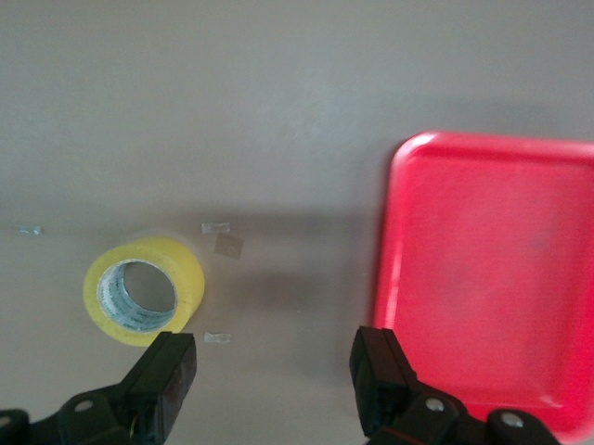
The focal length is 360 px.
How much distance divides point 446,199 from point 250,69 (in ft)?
0.818

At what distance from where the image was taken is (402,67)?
36.7cm

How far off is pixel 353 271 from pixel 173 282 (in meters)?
0.192

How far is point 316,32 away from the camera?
0.363 metres

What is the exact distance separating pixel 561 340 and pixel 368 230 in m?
0.262

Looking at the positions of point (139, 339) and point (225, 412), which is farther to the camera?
point (225, 412)

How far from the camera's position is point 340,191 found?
15.29 inches

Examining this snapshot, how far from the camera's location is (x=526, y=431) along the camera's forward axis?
104 mm

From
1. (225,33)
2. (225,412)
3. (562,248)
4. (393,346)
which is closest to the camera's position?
(393,346)

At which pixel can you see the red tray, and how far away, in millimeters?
(492, 278), 401 millimeters

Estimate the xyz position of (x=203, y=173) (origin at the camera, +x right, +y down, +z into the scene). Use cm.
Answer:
(-10.3, -5.4, 38.8)

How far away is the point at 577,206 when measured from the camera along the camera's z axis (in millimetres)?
387

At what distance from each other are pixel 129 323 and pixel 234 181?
0.619 ft

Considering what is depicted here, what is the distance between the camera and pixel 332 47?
365mm

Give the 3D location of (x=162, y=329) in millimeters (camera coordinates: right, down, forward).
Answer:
(-140, 109, 367)

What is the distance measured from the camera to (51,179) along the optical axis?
1.280 feet

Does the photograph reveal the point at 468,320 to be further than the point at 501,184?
Yes

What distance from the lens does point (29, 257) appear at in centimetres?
40.5
